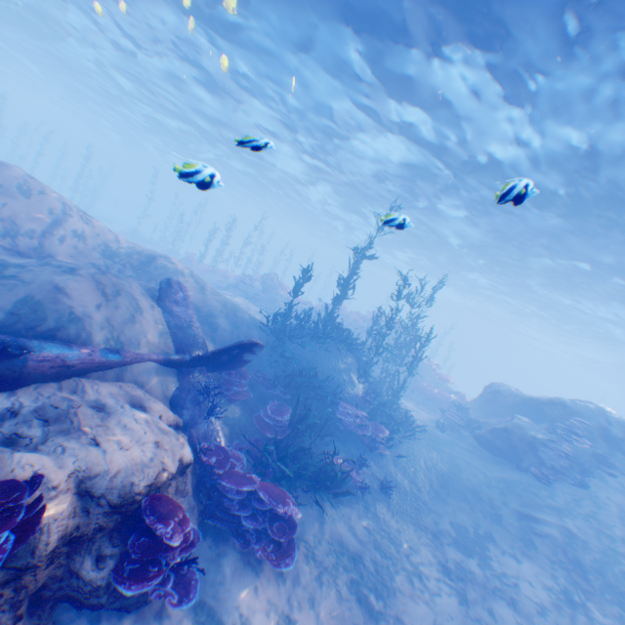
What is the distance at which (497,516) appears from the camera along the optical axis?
995cm

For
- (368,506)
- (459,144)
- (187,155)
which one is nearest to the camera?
(368,506)

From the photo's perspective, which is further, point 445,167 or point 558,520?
point 445,167

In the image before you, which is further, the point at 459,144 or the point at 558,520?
the point at 459,144

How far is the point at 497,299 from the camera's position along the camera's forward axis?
1533 inches

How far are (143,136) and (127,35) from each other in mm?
28621

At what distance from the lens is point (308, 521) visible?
7.50 metres

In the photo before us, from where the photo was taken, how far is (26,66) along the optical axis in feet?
120

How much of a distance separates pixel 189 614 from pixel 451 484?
9.17 meters

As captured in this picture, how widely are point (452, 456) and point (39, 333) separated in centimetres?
1397

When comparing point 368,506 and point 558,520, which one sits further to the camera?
point 558,520

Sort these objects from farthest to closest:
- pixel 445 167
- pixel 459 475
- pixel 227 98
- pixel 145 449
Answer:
pixel 227 98 → pixel 445 167 → pixel 459 475 → pixel 145 449

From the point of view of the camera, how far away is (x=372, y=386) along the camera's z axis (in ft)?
49.0

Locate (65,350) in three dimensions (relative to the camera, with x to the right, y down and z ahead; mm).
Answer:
(-4361, 665, 5527)

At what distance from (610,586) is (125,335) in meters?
13.6

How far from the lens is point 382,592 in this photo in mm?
6977

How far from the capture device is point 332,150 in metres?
20.8

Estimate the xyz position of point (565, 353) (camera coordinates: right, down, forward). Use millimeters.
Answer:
(42878, 6857, 52875)

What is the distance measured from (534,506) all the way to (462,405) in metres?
6.60

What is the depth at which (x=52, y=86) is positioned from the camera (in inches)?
1570

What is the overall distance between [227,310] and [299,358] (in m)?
3.30

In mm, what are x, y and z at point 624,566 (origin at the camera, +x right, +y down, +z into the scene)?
(8619, 7028, 8633)

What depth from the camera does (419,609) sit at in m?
6.90
